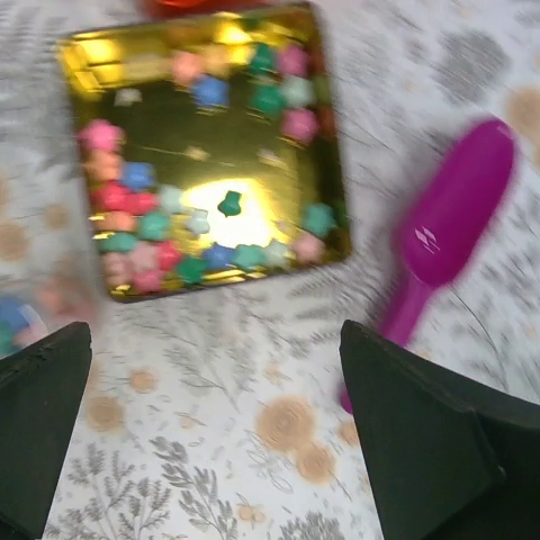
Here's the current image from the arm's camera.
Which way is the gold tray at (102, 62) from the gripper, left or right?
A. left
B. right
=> A.
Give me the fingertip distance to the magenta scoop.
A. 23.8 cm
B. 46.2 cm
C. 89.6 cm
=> A.
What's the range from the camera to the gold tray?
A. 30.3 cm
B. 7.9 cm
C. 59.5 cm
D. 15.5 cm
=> A.
